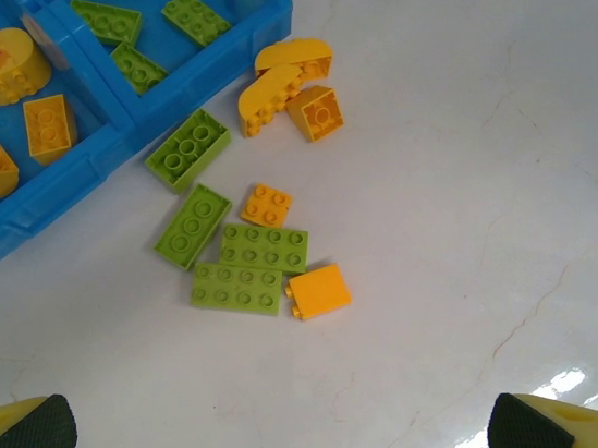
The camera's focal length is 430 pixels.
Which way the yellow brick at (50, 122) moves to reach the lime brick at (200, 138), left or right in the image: right.
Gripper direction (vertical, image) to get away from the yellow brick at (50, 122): down.
